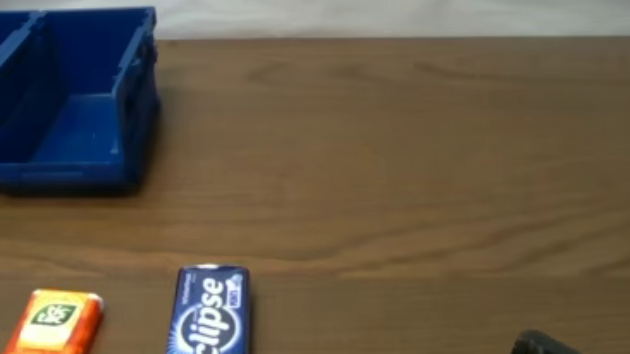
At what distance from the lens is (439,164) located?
0.43 metres

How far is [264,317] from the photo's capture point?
30.8 centimetres

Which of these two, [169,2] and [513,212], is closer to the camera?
[513,212]

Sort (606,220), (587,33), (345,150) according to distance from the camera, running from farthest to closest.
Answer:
(587,33) > (345,150) > (606,220)

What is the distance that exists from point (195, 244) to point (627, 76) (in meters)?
0.44

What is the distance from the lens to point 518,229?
0.38m

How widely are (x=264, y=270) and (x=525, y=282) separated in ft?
0.49

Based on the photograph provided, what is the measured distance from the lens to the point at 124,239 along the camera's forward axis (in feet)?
1.14

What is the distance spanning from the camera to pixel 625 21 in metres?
0.62

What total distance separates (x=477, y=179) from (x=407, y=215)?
70mm

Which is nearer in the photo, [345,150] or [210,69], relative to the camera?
[345,150]

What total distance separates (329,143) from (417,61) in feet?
0.58

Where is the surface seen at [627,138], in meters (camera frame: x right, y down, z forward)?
(0.243, -0.031, 0.474)

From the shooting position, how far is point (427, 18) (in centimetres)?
60.4

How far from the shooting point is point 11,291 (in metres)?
0.31

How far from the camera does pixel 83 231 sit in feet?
1.16

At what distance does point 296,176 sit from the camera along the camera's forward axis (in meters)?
0.41

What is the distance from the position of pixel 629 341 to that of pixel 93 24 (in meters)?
0.43

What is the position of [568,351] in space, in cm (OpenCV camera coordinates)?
(3.8, 2.6, 9.1)

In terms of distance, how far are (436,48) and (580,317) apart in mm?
343

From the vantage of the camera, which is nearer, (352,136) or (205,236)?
(205,236)

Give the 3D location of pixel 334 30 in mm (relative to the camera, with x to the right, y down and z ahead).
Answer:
(19, -157, 601)

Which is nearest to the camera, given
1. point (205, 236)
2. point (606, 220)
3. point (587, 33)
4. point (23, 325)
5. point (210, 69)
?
point (23, 325)
